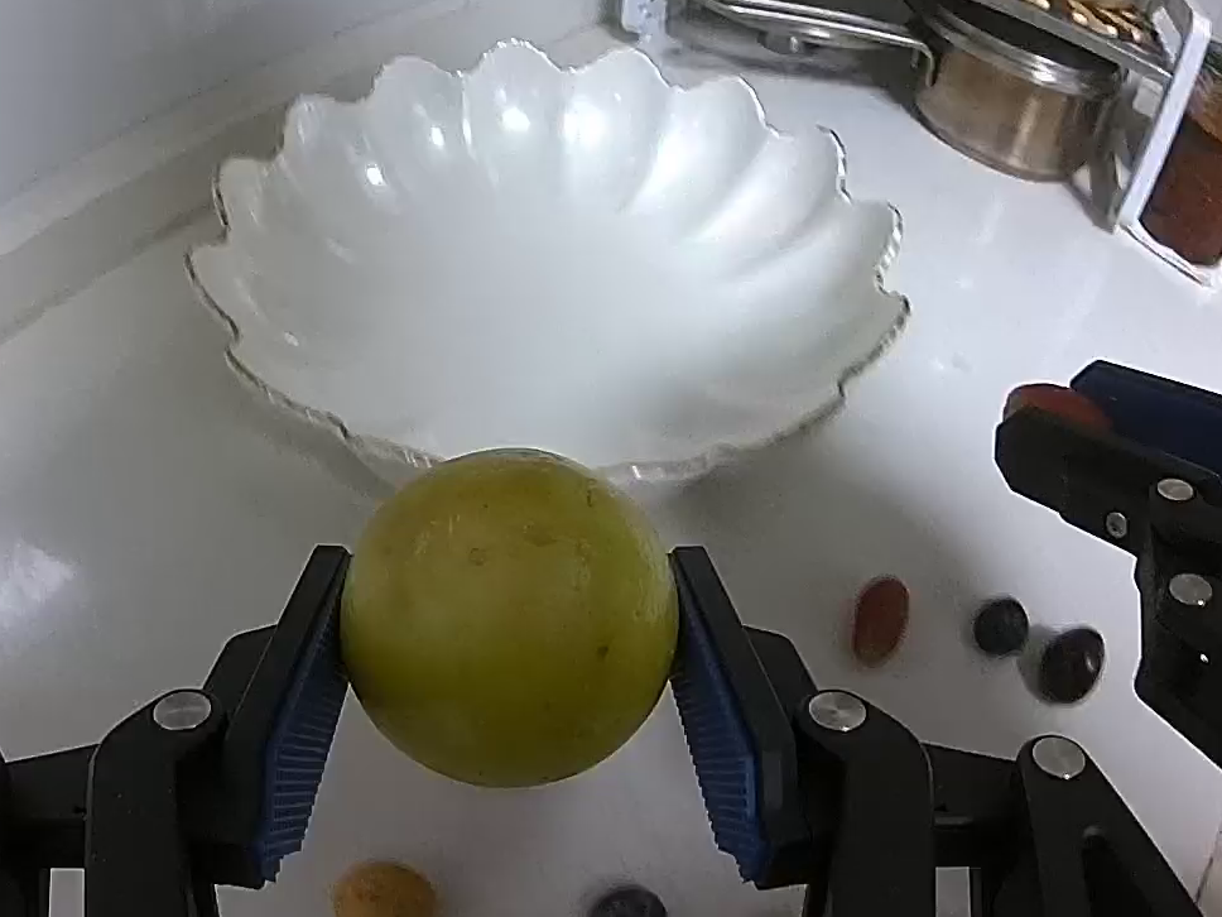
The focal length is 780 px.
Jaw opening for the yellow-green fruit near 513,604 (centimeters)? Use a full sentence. To fit around the yellow-green fruit near 513,604, the fingers should spread 4.3 cm.
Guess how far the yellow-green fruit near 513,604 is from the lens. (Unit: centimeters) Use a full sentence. In camera coordinates, the yellow-green fruit near 513,604 has a depth of 8.7 cm.
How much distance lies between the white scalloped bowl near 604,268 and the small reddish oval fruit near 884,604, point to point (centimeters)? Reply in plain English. Straight-line distance, the white scalloped bowl near 604,268 to the small reddish oval fruit near 884,604: 19.9 cm.
